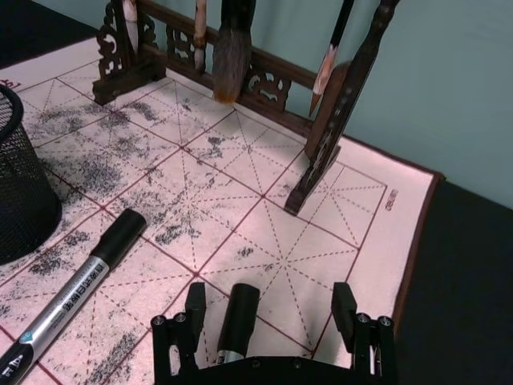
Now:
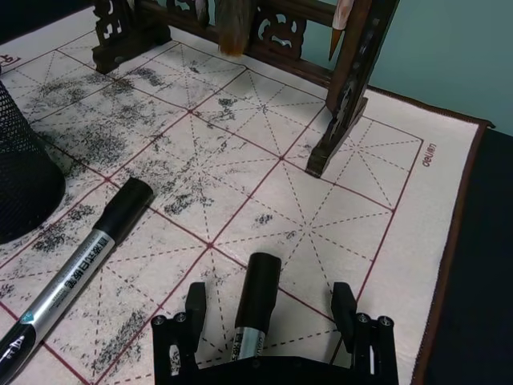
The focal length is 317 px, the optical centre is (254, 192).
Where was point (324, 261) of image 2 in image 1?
[297, 293]
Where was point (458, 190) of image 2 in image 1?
[414, 233]
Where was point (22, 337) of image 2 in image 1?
[21, 356]
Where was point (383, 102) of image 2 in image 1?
[354, 149]
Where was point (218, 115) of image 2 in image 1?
[207, 153]
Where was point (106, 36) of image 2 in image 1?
[107, 72]
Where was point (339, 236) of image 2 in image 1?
[311, 270]
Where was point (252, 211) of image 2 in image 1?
[236, 244]
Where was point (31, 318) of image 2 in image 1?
[30, 338]
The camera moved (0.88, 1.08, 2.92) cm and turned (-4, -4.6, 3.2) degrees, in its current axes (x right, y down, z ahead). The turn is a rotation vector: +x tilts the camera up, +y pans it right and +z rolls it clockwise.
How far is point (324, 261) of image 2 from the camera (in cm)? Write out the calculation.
Same point in image 1: (297, 293)
Lens distortion: small
Without the rotation = (297, 293) rotated by (4, 4.6, -3.2) degrees = (327, 267)
Disparity in y = 267 - 261 = 6 px, too small to triangulate
Estimated depth: about 21.2 cm
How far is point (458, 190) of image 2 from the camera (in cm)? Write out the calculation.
Same point in image 1: (414, 233)
Lens distortion: small
Without the rotation = (414, 233) rotated by (4, 4.6, -3.2) degrees = (448, 202)
Disparity in y = 202 - 190 = 12 px
Pixels from centre = 202 - 192 = 10 px
Depth = (focal length * move down - pixels from centre * move ahead) / disparity = (317 * 1.08 - 10 * 2.92) / 12 = (342.36 - 29.2) / 12 = 313.16 / 12 = 26.1 cm
